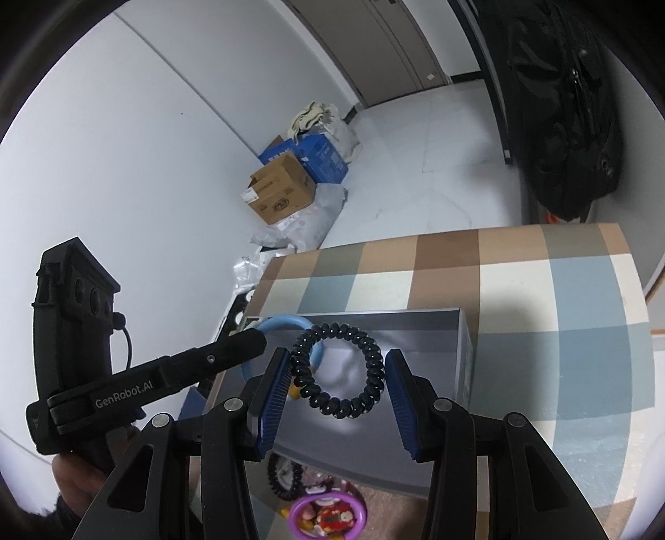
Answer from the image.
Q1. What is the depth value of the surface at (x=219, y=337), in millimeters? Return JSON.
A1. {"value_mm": 1015}

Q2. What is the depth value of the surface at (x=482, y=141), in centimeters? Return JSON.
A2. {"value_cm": 93.0}

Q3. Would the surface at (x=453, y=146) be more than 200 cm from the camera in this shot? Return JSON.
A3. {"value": false}

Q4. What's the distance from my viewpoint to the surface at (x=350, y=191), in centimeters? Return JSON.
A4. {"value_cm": 122.5}

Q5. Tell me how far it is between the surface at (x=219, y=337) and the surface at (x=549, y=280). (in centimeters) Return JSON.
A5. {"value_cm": 112.5}

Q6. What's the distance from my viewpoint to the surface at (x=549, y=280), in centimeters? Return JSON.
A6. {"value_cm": 15.1}

